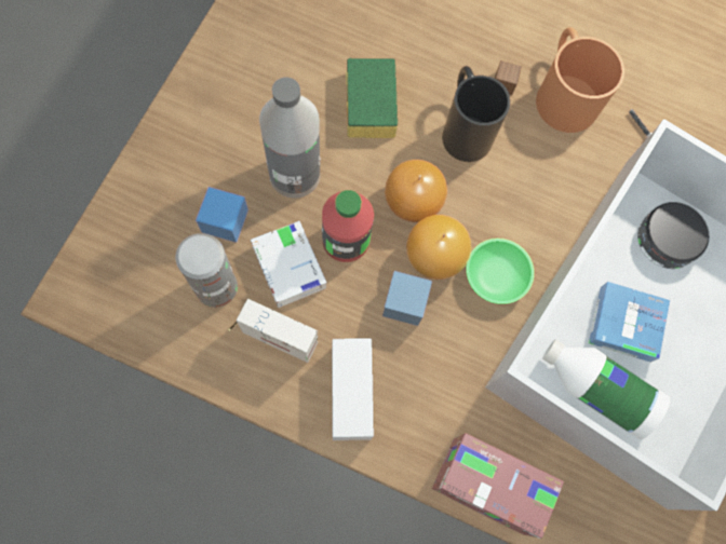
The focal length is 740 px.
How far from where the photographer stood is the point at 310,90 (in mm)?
1036

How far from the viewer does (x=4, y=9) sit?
73.89 inches

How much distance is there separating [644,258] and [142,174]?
0.68 meters

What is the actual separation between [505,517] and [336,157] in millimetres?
506

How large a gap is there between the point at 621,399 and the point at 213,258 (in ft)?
1.63

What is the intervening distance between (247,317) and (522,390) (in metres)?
0.33

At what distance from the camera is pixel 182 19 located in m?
1.89

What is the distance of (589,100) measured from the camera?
3.121 feet

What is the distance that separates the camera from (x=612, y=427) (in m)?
0.91

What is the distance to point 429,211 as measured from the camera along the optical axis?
934 millimetres

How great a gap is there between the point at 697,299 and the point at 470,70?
0.42 m

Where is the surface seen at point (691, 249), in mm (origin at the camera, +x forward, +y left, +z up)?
(950, -424, 29)

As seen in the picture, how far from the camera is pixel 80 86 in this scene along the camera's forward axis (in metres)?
1.82

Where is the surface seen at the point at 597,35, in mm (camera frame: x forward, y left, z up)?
(1084, -345, 348)

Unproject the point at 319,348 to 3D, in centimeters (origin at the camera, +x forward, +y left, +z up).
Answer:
(93.0, 5.5, -9.5)

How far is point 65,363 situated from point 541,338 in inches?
43.93

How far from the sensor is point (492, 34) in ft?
3.53

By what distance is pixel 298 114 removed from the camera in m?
0.82

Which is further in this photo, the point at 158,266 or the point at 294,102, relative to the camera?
the point at 158,266
